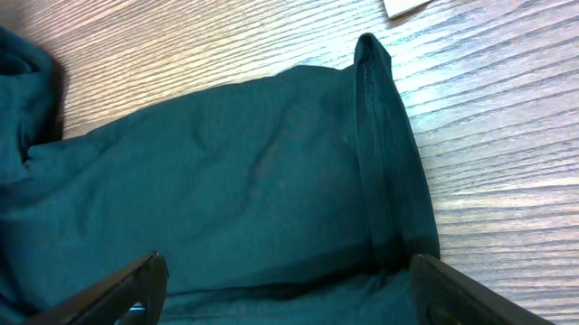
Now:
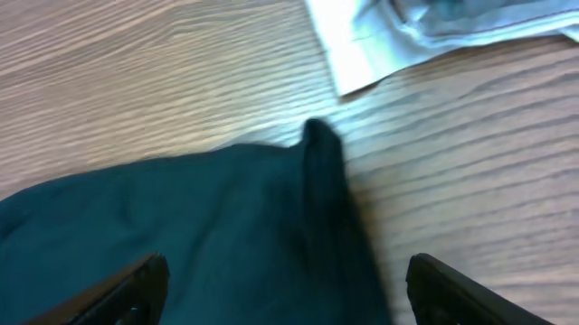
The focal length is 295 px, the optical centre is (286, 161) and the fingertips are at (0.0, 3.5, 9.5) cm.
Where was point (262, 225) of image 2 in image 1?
[317, 138]
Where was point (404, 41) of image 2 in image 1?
out of view
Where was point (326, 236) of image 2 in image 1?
[375, 145]
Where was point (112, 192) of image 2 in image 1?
[186, 118]
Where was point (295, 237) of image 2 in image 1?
[346, 148]
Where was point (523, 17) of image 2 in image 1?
out of view
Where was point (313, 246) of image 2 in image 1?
[363, 154]
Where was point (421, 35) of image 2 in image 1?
out of view
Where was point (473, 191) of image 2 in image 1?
[513, 103]
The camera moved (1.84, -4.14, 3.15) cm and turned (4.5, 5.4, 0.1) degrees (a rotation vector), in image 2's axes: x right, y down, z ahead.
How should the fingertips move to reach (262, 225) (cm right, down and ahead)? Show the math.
In image 1: (317, 138)
Lens distortion: small
Without the rotation = (317, 138) rotated by (-4.5, -5.4, -0.1) degrees = (289, 161)
Shift in y = 161 - 225 = -64 px
Pixels from centre = 161 - 161 = 0 px
Depth = (focal length * move down - pixels from centre * move ahead) / shift = (295 * (-4.14) - 0 * 3.15) / (-64) = (-1221.3 - 0) / (-64) = -1221.3 / (-64) = 19.1 cm
Right of the camera = (x - centre x) * depth / focal length = (262 - 286) * 19.1 / 295 = -1.6 cm
Down from the camera = (y - centre y) * depth / focal length = (225 - 161) * 19.1 / 295 = 4.1 cm
Offset = (right, down, depth) - fingertips = (-1.6, 4.1, 19.1) - (0.0, 3.5, 9.5) = (-1.6, 0.6, 9.6) cm
Would closing now pinch that exact spot? no
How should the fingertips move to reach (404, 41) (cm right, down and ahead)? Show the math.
In image 1: out of view, so can't triangulate
Depth by eye: about 16.5 cm
Right of the camera = (x - centre x) * depth / focal length = (404 - 286) * 16.5 / 295 = 6.6 cm
Down from the camera = (y - centre y) * depth / focal length = (41 - 161) * 16.5 / 295 = -6.7 cm
Offset = (right, down, depth) - fingertips = (6.6, -6.7, 16.5) - (0.0, 3.5, 9.5) = (6.6, -10.2, 7.0) cm
Would closing now pinch that exact spot? no
